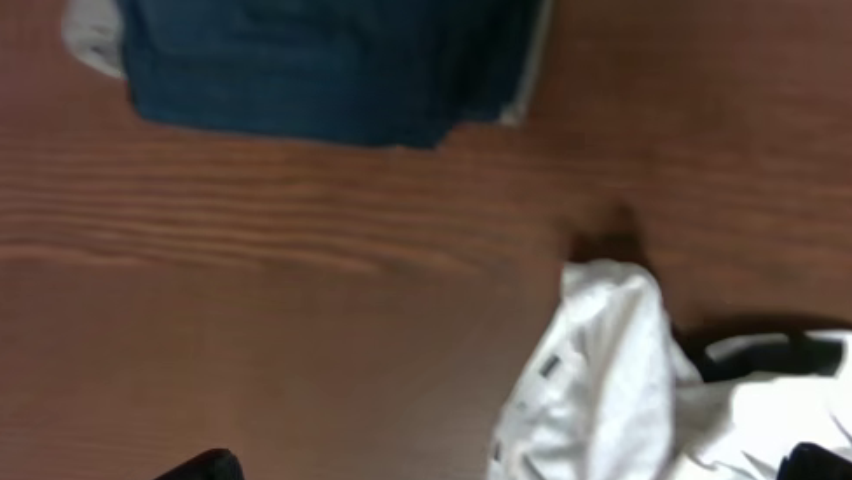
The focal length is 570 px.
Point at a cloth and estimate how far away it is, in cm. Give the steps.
Location: (343, 51)
Edges: (121, 54), (526, 54)
Span in the image = 526 - 121 = 405 px
Physical span ≈ 22.8 cm
Distance from the camera = focal length * physical span / span in the image = 570 * 22.8 / 405 = 32.1 cm
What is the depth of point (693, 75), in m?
0.330
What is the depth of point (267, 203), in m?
0.359
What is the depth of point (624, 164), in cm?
33.2
